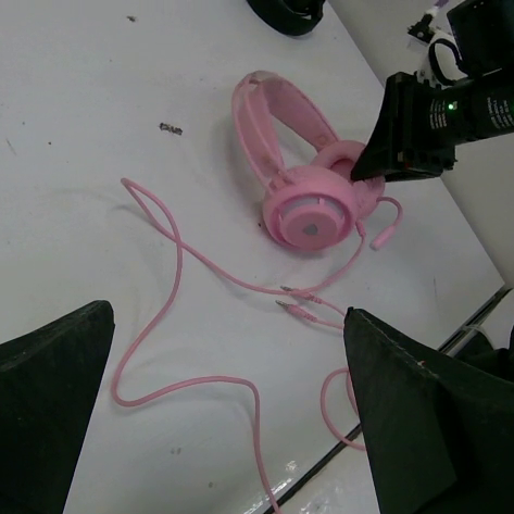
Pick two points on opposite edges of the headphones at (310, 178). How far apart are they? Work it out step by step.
True span ≈ 21.8 cm
Edges: (249, 75), (345, 237)
Apparent span = √((345 - 249)² + (237 - 75)²) = 188 px
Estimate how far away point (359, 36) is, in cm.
87.7
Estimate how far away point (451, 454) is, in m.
0.071
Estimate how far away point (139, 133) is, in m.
0.459
